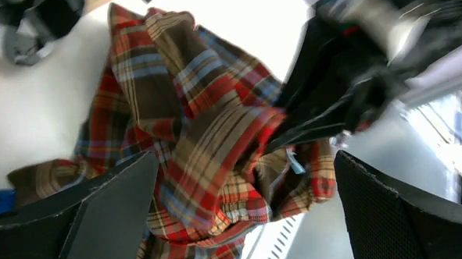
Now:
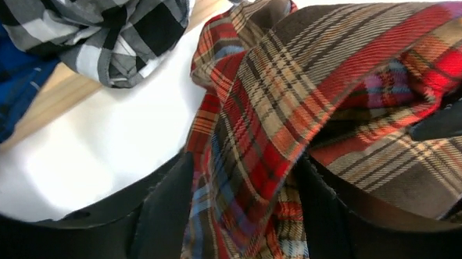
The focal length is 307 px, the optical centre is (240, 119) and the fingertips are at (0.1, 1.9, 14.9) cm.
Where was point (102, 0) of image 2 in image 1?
out of view
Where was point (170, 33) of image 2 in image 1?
[68, 19]
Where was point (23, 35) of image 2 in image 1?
out of view
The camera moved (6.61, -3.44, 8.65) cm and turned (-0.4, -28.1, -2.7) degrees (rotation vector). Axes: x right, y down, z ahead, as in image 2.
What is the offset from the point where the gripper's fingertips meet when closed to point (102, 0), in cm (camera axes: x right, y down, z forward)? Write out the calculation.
Same point in image 1: out of view, so can't triangulate
Depth by eye ≈ 20.3 cm
Right of the camera ≈ -9.3 cm
Down from the camera ≈ -8.0 cm
From the fingertips = (right, down, depth) - fingertips = (-9.3, -8.0, 20.3) - (0.1, 1.9, 14.9) = (-9.4, -9.9, 5.4) cm
Between the fingers? no
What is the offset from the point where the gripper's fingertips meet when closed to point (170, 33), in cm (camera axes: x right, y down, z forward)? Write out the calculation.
Same point in image 1: (68, 19)
Lens distortion: small
With the camera's turn undone = (68, 19) rotated by (0.4, 28.1, 2.7) degrees = (238, 26)
Disparity in x = 238 - 170 = 68 px
Pixels from centre = 238 - 240 = -2 px
Depth = (focal length * move right - pixels from centre * move ahead) / disparity = (307 * 6.61 - (-2) * 8.65) / 68 = (2029.27 - (-17.3)) / 68 = 2046.57 / 68 = 30.1 cm
Right of the camera ≈ -6.8 cm
Down from the camera ≈ -8.6 cm
From the fingertips = (right, down, depth) - fingertips = (-6.8, -8.6, 30.1) - (0.1, 1.9, 14.9) = (-6.9, -10.5, 15.2) cm
Between the fingers? no
